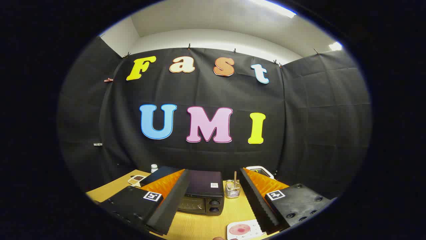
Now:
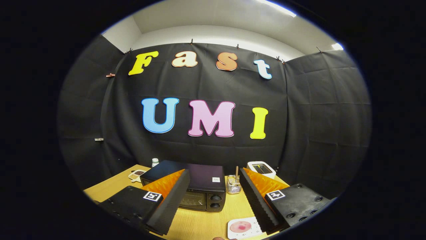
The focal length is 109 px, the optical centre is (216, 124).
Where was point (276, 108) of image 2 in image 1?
[273, 113]
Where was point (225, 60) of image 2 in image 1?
[222, 65]
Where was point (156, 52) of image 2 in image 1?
[154, 57]
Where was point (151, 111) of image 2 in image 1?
[149, 117]
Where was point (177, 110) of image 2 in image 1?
[175, 116]
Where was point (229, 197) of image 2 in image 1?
[227, 202]
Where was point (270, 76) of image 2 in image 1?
[267, 80]
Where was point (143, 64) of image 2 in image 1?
[141, 70]
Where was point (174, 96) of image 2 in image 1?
[172, 103]
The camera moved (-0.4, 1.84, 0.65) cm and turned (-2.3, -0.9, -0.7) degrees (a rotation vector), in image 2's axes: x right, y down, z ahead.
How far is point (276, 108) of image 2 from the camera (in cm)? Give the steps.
In image 1: (273, 113)
Lens distortion: too large to triangulate
Estimated depth: about 94.6 cm
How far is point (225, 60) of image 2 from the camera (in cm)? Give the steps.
In image 1: (222, 65)
Lens distortion: too large to triangulate
Estimated depth: about 89.8 cm
